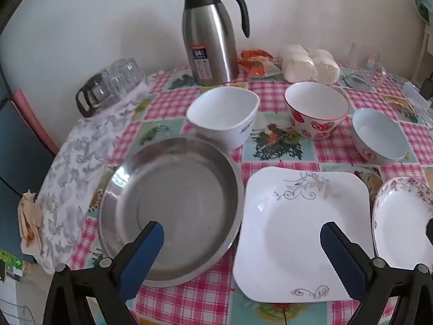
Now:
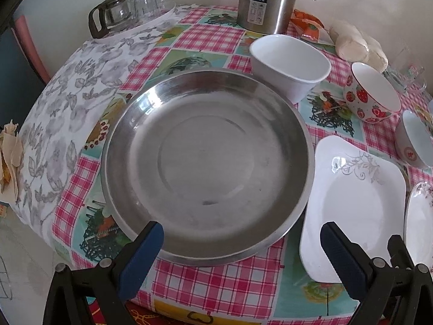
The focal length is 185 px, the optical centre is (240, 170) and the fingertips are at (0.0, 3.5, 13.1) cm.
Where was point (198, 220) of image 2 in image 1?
[165, 257]
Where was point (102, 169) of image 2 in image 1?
[98, 227]
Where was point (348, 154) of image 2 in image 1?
[288, 180]
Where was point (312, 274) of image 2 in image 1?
[255, 297]
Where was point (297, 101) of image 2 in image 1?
[241, 144]
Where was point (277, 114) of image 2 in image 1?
[217, 163]
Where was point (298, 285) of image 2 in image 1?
[249, 306]
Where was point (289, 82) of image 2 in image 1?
[219, 132]
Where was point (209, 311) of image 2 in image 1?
out of view
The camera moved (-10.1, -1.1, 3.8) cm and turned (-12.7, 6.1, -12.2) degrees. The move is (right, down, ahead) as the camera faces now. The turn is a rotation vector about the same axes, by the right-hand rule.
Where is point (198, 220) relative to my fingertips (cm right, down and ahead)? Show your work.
Same point in image 1: (165, 257)
Lens distortion: too large to triangulate
Depth by eye ≈ 18.6 cm
Right of the camera ≈ -4.4 cm
Down from the camera ≈ 5.3 cm
Offset = (right, down, depth) - fingertips = (-4.4, 5.3, 18.6) - (0.0, 3.5, 13.1) = (-4.4, 1.8, 5.5) cm
Is that point where the fingertips would close? no
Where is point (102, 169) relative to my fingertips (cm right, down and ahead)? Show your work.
Same point in image 1: (98, 227)
Lens distortion: too large to triangulate
Depth by eye ≈ 16.0 cm
Right of the camera ≈ -15.0 cm
Down from the camera ≈ -0.1 cm
Offset = (right, down, depth) - fingertips = (-15.0, -0.1, 16.0) - (0.0, 3.5, 13.1) = (-15.0, -3.6, 2.9) cm
Is that point where the fingertips would close? no
